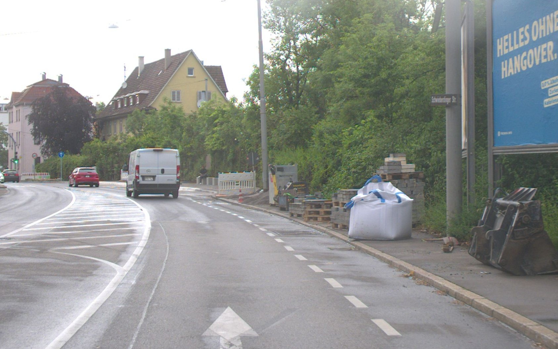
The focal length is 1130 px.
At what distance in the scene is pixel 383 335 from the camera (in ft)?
33.0

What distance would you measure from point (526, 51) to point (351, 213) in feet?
23.0

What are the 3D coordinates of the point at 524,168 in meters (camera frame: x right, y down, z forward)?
(4.07, -0.10, 18.84)

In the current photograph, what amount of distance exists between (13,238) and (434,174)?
9268 mm

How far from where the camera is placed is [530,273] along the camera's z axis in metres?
14.0

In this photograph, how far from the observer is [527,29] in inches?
719

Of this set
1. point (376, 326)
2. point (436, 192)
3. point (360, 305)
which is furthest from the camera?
point (436, 192)

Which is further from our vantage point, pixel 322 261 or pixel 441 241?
pixel 441 241

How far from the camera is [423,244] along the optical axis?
20198 millimetres

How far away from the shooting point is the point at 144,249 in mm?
19814

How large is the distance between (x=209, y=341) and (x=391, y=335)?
1.64 metres

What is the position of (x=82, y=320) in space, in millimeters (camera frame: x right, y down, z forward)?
(-1901, 1403, 10945)

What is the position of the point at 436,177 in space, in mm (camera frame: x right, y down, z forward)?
(3524, 72, 25423)

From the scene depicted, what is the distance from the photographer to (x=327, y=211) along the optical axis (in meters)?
28.9

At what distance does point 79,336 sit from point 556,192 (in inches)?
391

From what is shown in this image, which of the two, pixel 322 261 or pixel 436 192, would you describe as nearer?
pixel 322 261

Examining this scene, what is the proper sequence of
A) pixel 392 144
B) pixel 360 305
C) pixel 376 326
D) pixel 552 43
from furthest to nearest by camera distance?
pixel 392 144, pixel 552 43, pixel 360 305, pixel 376 326

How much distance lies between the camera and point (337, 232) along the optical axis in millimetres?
24223

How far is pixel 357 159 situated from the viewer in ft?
107

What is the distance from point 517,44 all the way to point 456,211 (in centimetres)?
417

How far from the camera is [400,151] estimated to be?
27.7 meters

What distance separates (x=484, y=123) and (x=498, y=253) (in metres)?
5.79

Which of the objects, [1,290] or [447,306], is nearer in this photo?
[447,306]
